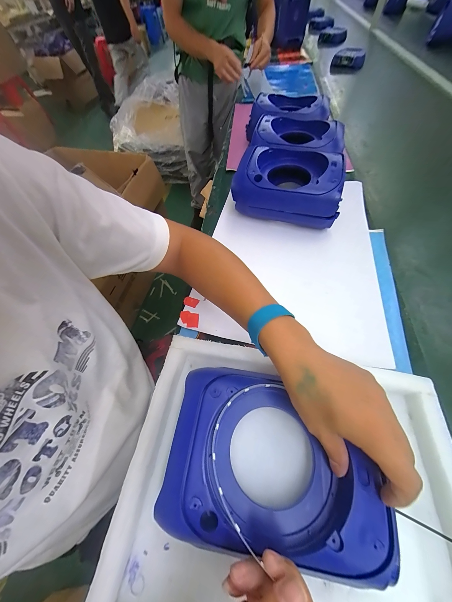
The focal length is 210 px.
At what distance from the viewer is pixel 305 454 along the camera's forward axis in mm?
249

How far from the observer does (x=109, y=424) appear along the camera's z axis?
12.41 inches

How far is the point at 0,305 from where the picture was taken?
180 mm

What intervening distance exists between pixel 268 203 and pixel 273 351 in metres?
0.346

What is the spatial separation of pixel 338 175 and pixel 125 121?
8.070ft

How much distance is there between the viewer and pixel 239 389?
25.5cm

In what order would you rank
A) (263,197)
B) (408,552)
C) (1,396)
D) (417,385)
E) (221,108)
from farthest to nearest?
(221,108) > (263,197) > (417,385) > (408,552) > (1,396)

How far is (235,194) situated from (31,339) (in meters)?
0.426

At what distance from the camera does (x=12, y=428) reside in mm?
191

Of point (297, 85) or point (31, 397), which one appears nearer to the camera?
point (31, 397)

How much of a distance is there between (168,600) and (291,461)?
17.2cm

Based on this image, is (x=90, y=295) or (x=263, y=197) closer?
(x=90, y=295)

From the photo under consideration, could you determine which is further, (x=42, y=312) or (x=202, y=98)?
(x=202, y=98)

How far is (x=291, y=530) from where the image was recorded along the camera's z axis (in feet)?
0.670

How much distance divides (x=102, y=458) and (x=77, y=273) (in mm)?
255

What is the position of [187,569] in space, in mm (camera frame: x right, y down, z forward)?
(-39, 273, 212)

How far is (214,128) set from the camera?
1.175 metres

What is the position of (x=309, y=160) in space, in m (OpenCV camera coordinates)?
(0.192, -0.324, 0.479)

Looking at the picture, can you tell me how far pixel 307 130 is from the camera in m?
0.576

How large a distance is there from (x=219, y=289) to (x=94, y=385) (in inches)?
9.12

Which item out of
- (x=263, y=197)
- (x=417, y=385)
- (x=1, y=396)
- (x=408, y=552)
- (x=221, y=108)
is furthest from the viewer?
(x=221, y=108)

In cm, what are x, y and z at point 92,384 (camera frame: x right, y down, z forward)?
(-19.3, 12.1, 30.1)

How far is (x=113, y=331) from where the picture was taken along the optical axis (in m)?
0.341
